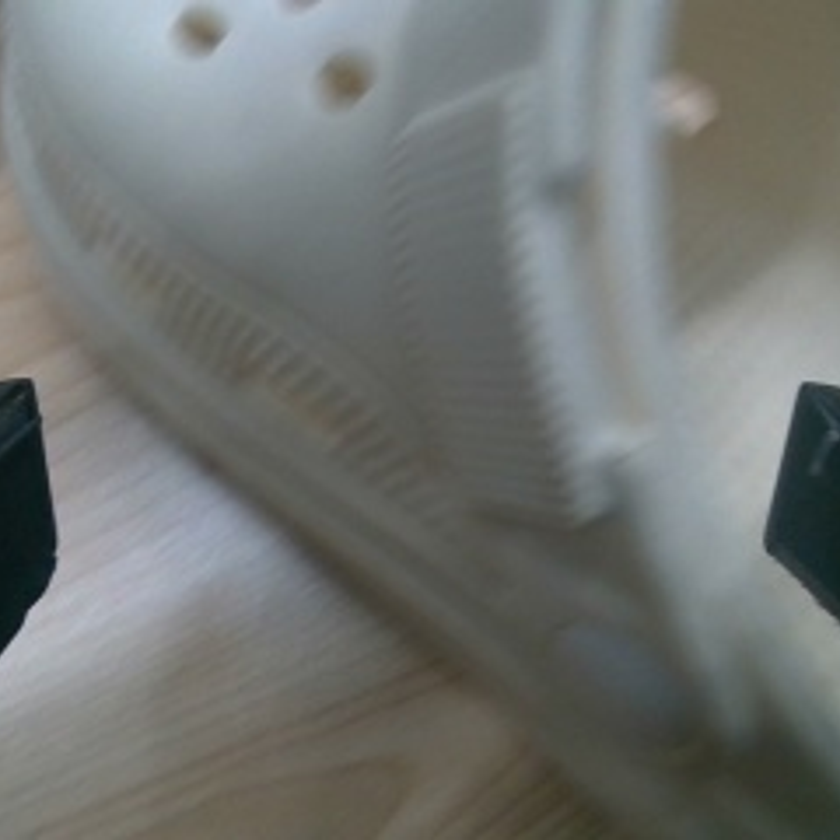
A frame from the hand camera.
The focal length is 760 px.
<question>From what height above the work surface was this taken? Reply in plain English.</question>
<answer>The camera is at 14.0 cm.</answer>
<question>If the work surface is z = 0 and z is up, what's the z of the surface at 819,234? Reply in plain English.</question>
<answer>Its height is 0.0 cm.</answer>
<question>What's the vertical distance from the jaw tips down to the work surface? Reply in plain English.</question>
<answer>The tips are 4.2 cm up.</answer>
